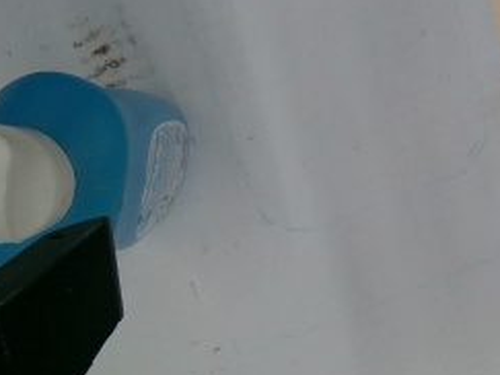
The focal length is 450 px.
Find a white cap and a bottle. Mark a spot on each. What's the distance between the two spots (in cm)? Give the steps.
White cap: at (5, 184), depth ≈ 11.3 cm
Bottle: at (70, 155), depth ≈ 13.9 cm
Offset across the image ≈ 1.1 cm
Depth offset = 13.9 − 11.3 = 2.6 cm
Distance = √(offset across the image² + depth offset²) = √(1.1² + 2.6²) = 2.8 cm
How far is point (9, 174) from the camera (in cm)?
11.3
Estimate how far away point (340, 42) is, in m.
0.307
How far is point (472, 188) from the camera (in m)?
0.329
